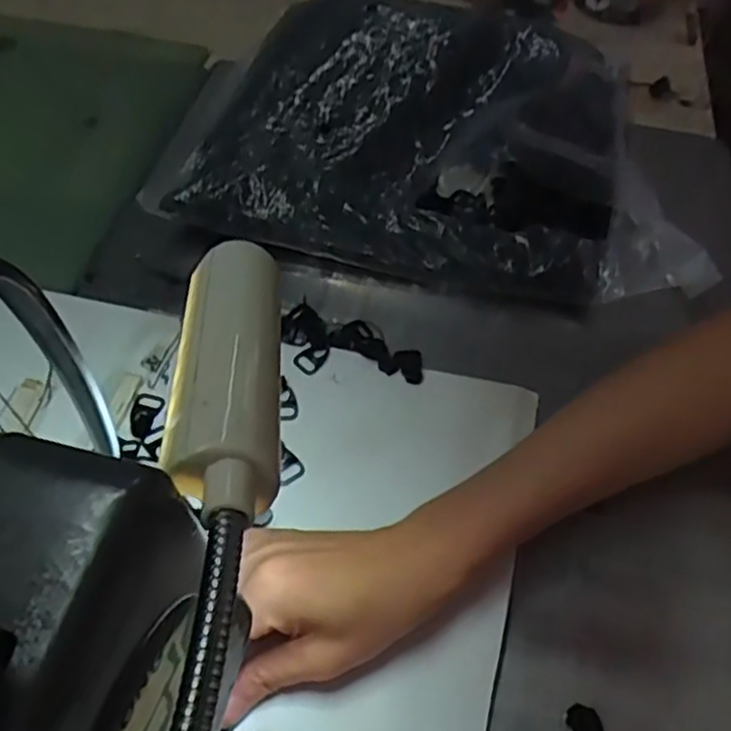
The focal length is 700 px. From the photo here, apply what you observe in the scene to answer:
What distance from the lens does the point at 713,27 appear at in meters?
0.918

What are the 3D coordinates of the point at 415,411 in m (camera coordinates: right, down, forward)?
(0.028, 0.026, 0.386)

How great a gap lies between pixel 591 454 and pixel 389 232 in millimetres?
187

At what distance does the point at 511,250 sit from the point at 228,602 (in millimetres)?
333

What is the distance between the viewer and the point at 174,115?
0.517 meters

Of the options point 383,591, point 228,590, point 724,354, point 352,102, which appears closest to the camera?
point 228,590

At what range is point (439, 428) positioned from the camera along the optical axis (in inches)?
14.94

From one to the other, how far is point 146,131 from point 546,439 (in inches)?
14.40

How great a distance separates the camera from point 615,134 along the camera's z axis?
48.1cm

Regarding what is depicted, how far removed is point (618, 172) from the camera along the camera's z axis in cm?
43.9

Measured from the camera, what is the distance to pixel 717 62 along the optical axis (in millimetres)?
1010

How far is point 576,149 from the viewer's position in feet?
1.436

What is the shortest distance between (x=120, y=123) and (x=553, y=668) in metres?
0.455

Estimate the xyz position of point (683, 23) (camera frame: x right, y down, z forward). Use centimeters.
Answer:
(30.2, -32.6, 64.0)

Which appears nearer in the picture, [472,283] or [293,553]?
[293,553]

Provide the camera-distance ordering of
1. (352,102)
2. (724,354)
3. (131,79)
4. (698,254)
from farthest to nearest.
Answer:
1. (131,79)
2. (352,102)
3. (698,254)
4. (724,354)

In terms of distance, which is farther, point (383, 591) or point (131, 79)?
point (131, 79)

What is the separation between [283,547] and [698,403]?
212 millimetres

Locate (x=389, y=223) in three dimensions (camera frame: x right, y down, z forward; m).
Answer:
(0.015, -0.088, 0.428)

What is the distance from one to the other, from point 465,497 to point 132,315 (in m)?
0.230

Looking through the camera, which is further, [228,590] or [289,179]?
[289,179]

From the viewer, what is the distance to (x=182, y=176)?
44.2 cm

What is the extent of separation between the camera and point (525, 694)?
31.0 cm
